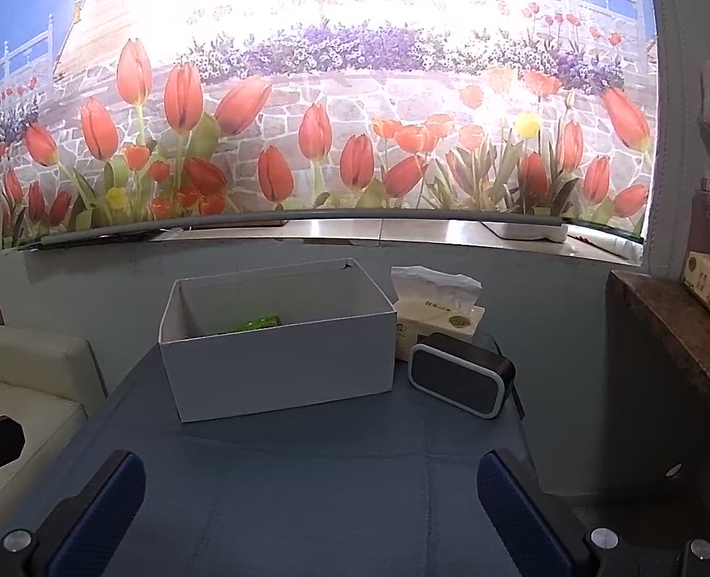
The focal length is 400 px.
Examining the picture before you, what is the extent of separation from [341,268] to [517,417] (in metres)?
0.356

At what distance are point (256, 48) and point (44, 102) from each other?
48.7 centimetres

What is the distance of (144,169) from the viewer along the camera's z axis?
0.675 metres

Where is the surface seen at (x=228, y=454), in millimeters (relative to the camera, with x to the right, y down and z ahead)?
(-142, 187, 413)

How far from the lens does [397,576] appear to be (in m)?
0.282

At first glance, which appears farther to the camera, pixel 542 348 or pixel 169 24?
pixel 542 348

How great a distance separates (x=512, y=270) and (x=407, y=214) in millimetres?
222

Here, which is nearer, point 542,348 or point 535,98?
point 535,98

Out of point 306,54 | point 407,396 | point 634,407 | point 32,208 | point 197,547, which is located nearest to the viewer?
point 197,547

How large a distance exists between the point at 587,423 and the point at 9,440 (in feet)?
3.417

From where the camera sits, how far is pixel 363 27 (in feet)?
1.872

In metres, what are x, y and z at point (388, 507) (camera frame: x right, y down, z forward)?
(0.038, 0.213, 0.355)

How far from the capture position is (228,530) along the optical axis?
0.320 metres

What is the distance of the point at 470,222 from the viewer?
0.857 meters

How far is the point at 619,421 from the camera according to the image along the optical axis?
0.813m

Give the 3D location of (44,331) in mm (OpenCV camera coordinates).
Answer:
(-879, 97, 901)

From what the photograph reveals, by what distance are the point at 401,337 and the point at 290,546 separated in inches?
13.28

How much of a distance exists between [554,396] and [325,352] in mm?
612

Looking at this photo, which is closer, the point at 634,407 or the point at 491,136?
the point at 491,136

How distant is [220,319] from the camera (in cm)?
62.8

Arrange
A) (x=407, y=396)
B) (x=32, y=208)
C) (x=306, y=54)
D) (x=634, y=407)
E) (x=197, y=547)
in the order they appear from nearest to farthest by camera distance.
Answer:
(x=197, y=547)
(x=407, y=396)
(x=306, y=54)
(x=32, y=208)
(x=634, y=407)

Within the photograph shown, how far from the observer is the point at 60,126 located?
2.057 ft

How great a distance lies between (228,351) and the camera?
436mm
